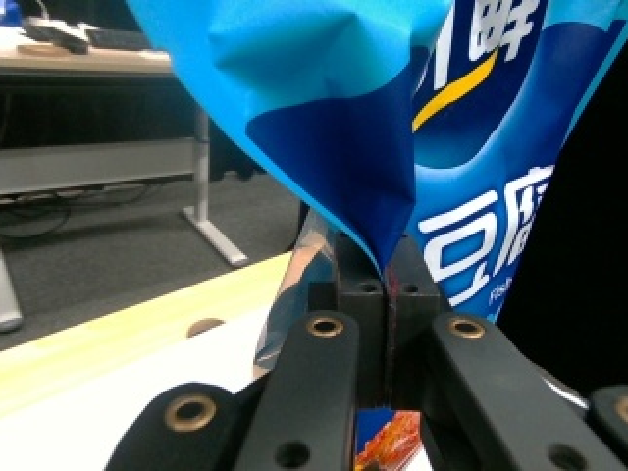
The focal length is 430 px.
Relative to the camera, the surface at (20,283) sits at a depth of 138 centimetres.
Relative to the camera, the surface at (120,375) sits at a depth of 38 centimetres.
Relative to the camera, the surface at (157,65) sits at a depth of 114 centimetres.
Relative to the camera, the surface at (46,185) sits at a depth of 146 centimetres.
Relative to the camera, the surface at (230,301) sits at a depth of 51 centimetres.
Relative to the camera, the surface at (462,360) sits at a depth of 6 centimetres.
